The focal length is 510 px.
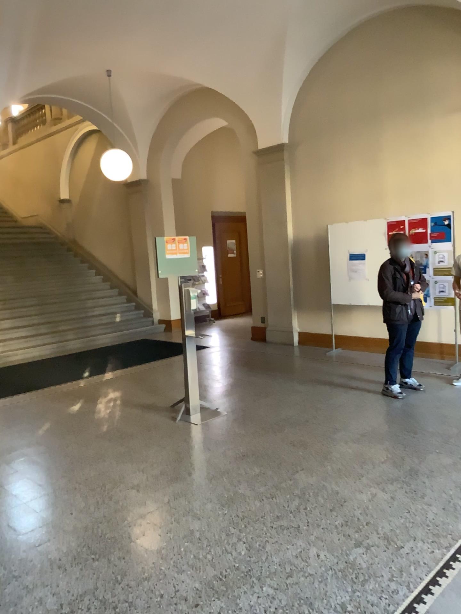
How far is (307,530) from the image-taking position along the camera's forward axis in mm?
2918

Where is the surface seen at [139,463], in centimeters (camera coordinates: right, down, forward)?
(-70, 127, 400)

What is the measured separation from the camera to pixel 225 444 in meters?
4.28

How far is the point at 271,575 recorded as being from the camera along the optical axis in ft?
8.33

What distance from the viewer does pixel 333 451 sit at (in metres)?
4.00

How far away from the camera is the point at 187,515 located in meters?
3.16

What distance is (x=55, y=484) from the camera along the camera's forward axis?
370cm

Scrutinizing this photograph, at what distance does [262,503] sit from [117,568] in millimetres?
985

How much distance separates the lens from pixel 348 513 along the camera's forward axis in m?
3.07

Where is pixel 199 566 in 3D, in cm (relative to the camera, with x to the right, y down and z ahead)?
(-16, 137, 265)

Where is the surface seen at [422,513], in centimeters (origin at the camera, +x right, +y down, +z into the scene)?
(114, 126, 302)

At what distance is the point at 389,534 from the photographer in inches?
111

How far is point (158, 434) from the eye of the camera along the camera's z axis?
181 inches

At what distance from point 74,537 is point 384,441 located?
244 cm
